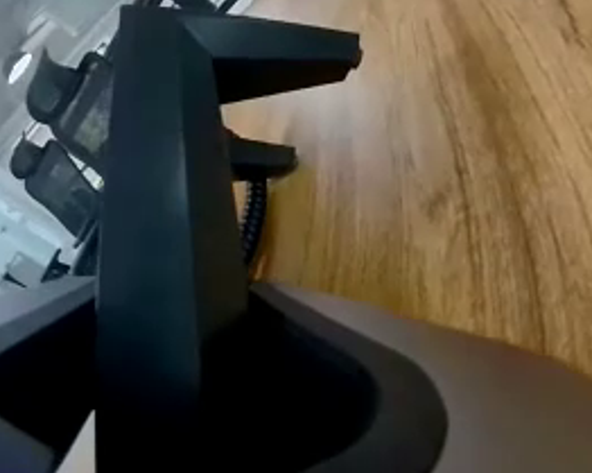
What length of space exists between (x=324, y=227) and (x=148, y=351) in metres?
0.135

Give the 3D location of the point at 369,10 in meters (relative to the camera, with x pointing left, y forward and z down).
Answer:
(-0.071, 0.248, -0.177)

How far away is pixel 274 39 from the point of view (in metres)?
0.118

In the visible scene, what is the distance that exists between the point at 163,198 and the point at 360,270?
10.8 centimetres

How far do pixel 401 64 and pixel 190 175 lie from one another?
17.2 centimetres

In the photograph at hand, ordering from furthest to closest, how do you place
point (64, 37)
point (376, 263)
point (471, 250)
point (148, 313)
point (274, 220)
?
point (64, 37) → point (274, 220) → point (376, 263) → point (471, 250) → point (148, 313)

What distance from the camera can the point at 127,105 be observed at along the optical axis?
0.087m

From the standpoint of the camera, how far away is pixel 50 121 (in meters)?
1.008

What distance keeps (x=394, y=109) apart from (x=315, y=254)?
93mm

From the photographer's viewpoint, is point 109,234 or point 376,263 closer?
point 109,234

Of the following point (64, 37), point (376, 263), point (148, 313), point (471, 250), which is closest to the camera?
point (148, 313)

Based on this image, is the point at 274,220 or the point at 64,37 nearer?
the point at 274,220

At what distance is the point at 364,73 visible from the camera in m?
0.225

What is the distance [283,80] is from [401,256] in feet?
0.297

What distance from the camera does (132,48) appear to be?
0.297ft

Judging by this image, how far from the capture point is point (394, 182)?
0.177 metres

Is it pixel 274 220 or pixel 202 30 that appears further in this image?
pixel 274 220

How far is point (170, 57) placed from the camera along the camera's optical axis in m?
0.094

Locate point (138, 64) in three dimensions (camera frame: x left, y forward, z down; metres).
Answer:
(0.048, 0.090, -0.053)

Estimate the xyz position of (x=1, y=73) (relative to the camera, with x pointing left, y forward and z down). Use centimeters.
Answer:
(408.0, 320.5, -206.3)

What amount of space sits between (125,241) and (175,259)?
0.045 ft

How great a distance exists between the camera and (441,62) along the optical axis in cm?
17.9

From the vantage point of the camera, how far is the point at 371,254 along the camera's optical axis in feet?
0.557
